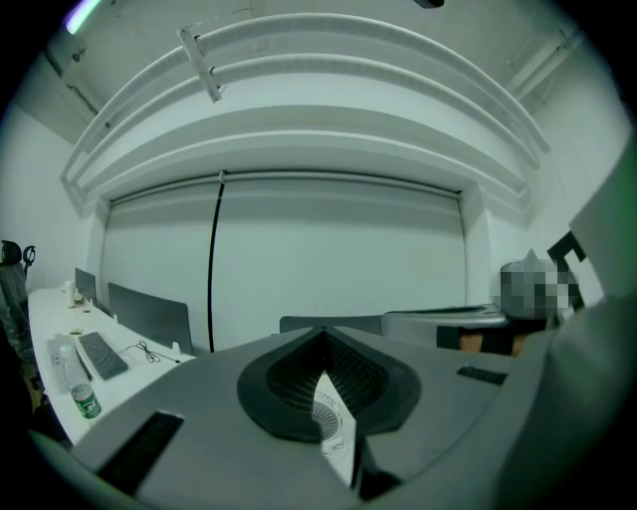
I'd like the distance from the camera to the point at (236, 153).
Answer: Estimated at 68.8 cm.
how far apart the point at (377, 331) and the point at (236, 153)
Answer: Around 110.7 cm, point to point.
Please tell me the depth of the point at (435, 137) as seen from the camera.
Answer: Approximately 66.7 cm.
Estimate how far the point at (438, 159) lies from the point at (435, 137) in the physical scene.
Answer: It comes to 15.9 cm.
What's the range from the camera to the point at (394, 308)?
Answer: 78.6 cm, roughly.
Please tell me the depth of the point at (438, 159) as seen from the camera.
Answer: The depth is 69.0 cm.
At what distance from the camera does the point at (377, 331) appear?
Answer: The point at (377, 331) sits about 50.3 cm away.
